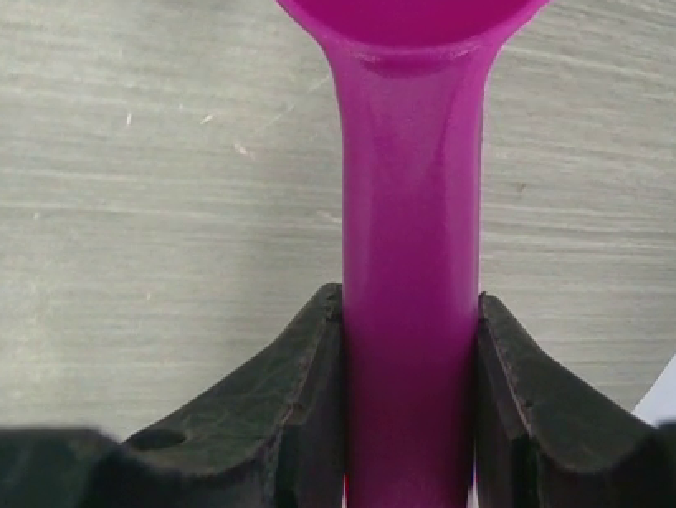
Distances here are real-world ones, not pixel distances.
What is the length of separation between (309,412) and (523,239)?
0.854ft

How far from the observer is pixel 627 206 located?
1.071 ft

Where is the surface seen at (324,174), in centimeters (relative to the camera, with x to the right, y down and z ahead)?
(-0.4, -3.1, 28.1)

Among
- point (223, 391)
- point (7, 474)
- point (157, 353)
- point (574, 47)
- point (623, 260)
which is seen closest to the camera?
point (7, 474)

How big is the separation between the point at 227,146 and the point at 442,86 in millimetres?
166

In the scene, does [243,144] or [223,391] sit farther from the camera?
[243,144]

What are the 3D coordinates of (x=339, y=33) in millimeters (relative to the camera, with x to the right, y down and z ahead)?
(0, -33, 106)

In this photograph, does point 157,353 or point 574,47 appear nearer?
point 574,47

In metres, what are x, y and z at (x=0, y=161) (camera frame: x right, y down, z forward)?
(-0.111, -0.031, 0.252)

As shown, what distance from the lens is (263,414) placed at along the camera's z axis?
0.08 metres

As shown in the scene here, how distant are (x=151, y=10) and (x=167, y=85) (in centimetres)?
2.6

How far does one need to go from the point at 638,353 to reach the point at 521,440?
1.260ft

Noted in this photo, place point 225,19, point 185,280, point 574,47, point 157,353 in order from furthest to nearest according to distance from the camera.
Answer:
1. point 157,353
2. point 185,280
3. point 574,47
4. point 225,19

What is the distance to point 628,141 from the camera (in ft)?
0.98

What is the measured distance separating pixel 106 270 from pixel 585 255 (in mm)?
218

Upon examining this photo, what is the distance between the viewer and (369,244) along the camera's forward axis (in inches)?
4.56

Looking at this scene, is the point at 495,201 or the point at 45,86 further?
the point at 495,201

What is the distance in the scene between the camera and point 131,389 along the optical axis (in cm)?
34.1

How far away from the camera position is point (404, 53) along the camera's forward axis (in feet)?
0.35

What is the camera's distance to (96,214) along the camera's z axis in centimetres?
27.3

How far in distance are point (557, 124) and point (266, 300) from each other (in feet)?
0.48

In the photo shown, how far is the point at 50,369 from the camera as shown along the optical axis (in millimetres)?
322

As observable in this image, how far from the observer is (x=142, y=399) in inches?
13.68
